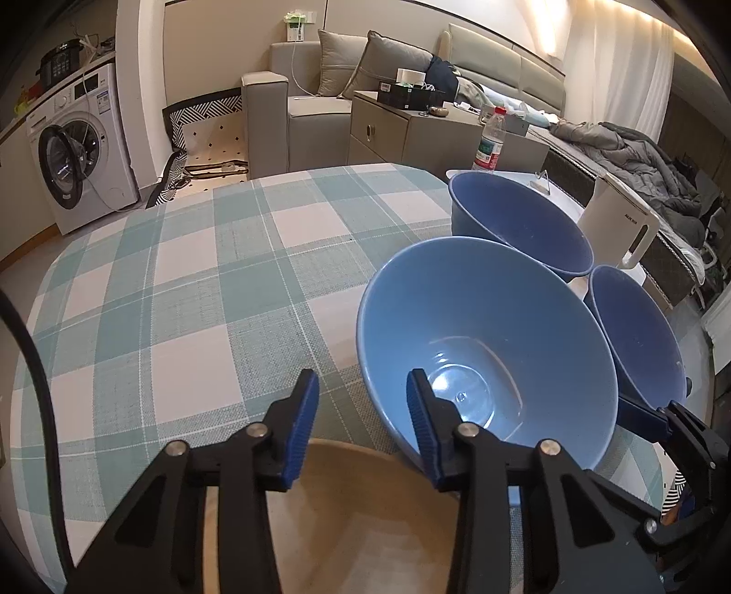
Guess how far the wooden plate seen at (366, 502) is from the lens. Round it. Approx. 5 in.
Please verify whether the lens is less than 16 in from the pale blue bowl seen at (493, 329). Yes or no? Yes.
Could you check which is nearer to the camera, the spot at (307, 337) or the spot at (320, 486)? The spot at (320, 486).
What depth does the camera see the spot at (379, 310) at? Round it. Approx. 6 in.
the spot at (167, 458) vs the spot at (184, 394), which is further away The spot at (184, 394).
